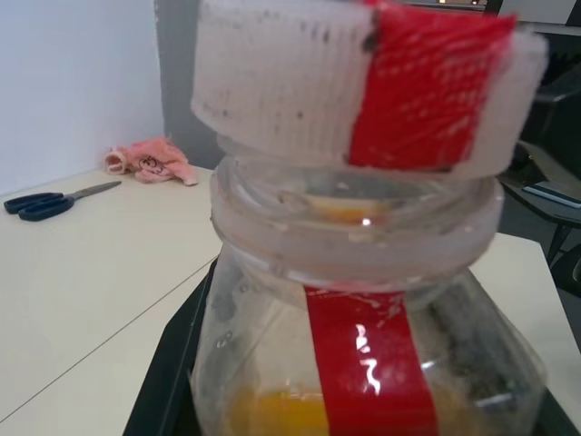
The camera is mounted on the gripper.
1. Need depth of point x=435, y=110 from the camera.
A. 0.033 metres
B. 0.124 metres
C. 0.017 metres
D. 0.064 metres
D. 0.064 metres
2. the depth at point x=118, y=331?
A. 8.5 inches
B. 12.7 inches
B. 12.7 inches
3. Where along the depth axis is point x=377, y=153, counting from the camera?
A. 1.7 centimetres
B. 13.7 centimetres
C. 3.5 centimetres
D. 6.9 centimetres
D. 6.9 centimetres
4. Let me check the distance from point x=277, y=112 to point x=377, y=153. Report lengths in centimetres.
2.1 centimetres.
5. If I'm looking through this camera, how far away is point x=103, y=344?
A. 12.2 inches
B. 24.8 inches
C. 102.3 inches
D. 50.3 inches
A. 12.2 inches
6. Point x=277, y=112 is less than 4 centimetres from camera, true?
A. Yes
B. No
B. No
